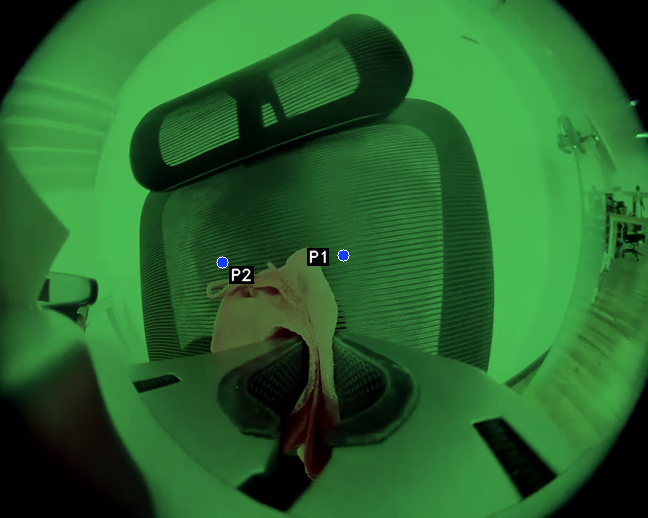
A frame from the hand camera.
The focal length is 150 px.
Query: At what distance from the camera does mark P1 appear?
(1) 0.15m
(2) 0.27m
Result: 1
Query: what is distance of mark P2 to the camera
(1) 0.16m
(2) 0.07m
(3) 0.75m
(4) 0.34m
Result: 1
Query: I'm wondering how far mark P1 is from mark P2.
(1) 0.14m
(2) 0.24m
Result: 1
